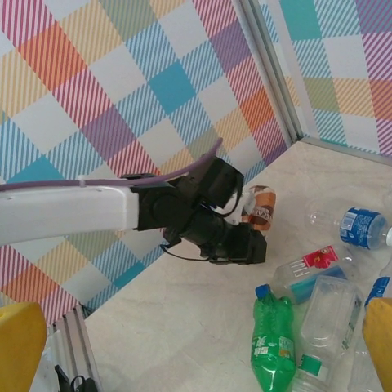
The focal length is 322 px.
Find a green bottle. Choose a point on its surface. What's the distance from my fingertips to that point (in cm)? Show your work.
Where the fingertips would meet: at (203, 318), depth ~ 9.3 cm
Green bottle: at (272, 338), depth ~ 44.3 cm
Forward = object depth - fingertip depth = 44.3 - 9.3 = 35.0 cm
Right of the fingertips ~ 10.1 cm
Down from the fingertips ~ 16.1 cm
Distance = sqrt(forward**2 + right**2 + down**2) = sqrt(35.0**2 + 10.1**2 + 16.1**2) = 39.8 cm
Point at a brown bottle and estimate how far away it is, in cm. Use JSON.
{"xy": [260, 203], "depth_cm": 56.8}
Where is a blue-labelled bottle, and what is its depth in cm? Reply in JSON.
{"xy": [362, 225], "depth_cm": 50.7}
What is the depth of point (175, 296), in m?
0.660
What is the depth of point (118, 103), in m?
0.669
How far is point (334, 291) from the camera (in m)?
0.452
